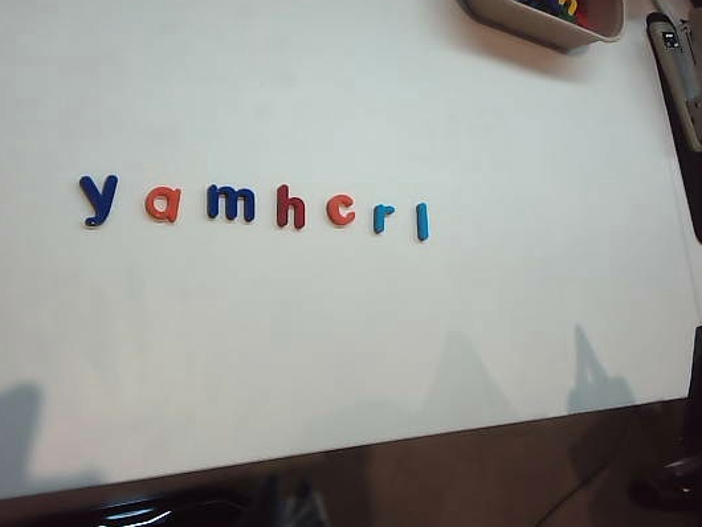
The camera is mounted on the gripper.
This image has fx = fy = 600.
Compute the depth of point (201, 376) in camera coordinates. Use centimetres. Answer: 39.7 centimetres
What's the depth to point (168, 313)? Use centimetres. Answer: 39.5 centimetres
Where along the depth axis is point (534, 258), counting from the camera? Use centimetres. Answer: 55.8 centimetres
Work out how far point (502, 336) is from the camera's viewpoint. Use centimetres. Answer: 52.2 centimetres
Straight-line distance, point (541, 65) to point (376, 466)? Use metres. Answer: 0.944 metres
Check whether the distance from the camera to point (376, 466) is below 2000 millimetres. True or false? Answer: True
